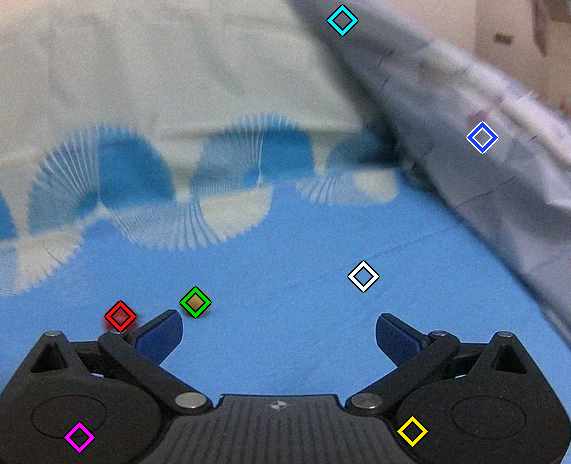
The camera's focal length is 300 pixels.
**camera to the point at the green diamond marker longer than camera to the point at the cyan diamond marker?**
no

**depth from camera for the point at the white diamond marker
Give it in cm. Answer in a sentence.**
The camera is 35.5 centimetres from the point at the white diamond marker.

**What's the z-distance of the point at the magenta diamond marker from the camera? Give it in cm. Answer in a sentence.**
It's roughly 3.5 centimetres from the lens.

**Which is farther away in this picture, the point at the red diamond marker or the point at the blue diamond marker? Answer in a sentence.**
It's the point at the blue diamond marker.

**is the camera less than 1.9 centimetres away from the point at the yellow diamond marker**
no

